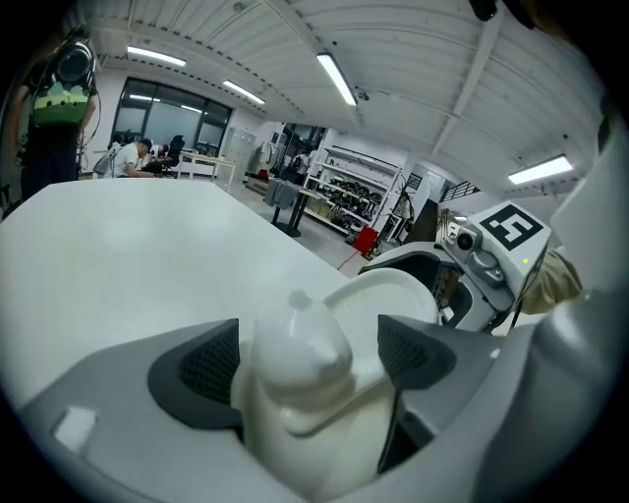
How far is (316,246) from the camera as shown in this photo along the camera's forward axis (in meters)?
2.56

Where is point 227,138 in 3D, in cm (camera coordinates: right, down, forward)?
(-286.9, -374.2, 384.2)

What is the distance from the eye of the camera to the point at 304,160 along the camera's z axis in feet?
13.90

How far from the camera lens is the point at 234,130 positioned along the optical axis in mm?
3647

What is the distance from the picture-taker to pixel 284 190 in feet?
5.76

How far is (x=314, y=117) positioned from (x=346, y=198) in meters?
2.79

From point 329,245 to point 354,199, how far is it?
1415mm

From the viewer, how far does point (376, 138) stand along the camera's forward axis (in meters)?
3.09

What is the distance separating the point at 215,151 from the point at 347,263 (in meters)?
5.47

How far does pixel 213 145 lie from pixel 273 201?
439.5cm

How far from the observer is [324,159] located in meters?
3.62

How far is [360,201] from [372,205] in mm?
330

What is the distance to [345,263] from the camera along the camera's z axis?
237.4 cm

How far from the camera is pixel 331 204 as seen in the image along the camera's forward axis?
3560mm

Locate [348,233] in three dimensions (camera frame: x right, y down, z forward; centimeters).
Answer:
(82.0, -39.2, 342.9)

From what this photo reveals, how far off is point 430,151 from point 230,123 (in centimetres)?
579.9

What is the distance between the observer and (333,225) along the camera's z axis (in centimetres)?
360.4

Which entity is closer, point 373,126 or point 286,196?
point 286,196

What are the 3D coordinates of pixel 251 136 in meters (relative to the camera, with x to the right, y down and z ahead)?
(-2.158, -3.945, 4.165)
